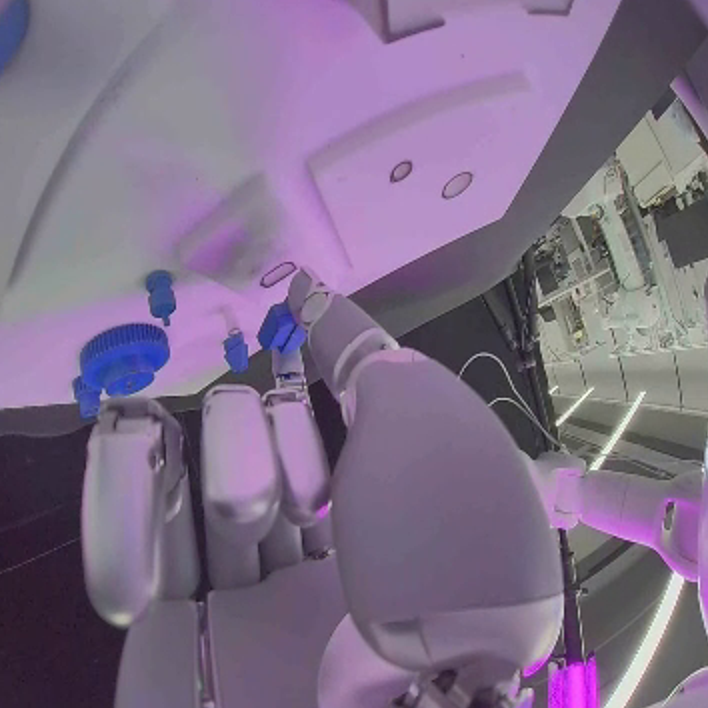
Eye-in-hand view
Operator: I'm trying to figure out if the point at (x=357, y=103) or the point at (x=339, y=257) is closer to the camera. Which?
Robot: point at (x=357, y=103)
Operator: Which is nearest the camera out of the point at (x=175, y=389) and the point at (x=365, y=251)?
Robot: point at (x=365, y=251)
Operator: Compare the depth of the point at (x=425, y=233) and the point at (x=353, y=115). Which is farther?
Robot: point at (x=425, y=233)
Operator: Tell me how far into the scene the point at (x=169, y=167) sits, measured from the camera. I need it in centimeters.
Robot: 7.6
